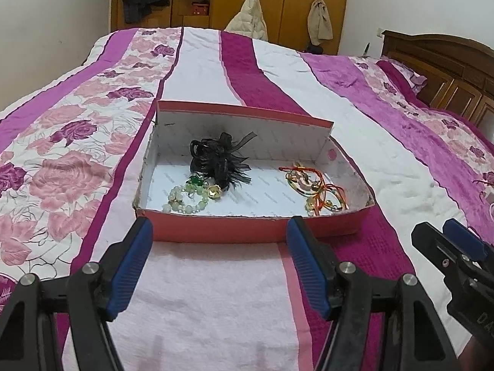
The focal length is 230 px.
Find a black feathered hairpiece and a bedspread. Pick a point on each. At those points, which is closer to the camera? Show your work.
Black feathered hairpiece: at (213, 159), depth ≈ 29.9 cm
Bedspread: at (220, 329), depth ≈ 15.5 cm
Depths: 15.5 < 29.9
Closer to the camera: bedspread
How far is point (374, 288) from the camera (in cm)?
6.1
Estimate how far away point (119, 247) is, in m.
0.084
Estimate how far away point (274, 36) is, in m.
2.315
